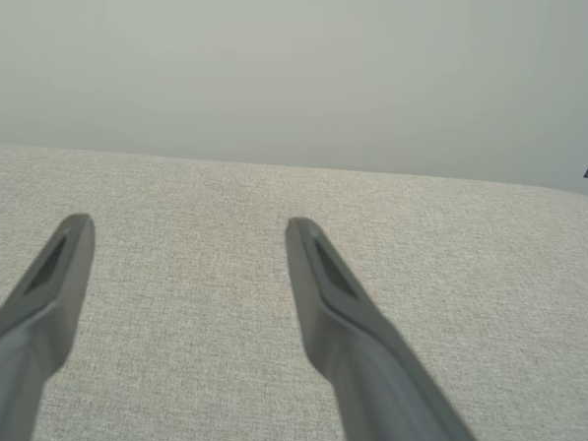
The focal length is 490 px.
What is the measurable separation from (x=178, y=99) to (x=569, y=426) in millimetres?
530

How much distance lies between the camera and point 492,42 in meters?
0.611

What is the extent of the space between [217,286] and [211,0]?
0.400 m

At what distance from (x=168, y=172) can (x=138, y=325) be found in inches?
7.30

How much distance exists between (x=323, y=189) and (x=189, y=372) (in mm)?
227

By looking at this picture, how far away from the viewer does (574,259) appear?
411 mm

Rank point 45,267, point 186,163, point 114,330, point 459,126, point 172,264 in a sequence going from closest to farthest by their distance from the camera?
point 45,267, point 114,330, point 172,264, point 186,163, point 459,126

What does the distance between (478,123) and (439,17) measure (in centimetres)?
15.2

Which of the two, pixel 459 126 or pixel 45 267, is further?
pixel 459 126

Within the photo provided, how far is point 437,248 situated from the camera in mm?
389

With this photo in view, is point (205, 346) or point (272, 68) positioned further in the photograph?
point (272, 68)

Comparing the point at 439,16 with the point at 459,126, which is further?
the point at 459,126

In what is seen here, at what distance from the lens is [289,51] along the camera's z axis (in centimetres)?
60.5

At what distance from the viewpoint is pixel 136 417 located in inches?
9.13

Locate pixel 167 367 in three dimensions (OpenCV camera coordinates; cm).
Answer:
(-6.7, 7.9, 25.7)

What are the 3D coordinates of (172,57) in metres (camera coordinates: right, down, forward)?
(-0.153, -0.213, 0.602)

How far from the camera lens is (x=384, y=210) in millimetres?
425

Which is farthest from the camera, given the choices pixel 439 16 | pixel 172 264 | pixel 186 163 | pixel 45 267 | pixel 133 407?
pixel 439 16

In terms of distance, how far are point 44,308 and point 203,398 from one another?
189 mm

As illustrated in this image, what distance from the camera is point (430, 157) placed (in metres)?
0.704

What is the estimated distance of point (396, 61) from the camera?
61.9cm

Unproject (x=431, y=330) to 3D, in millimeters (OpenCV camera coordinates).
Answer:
(79, 64, 318)

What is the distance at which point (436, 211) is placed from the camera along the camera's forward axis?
17.17 inches
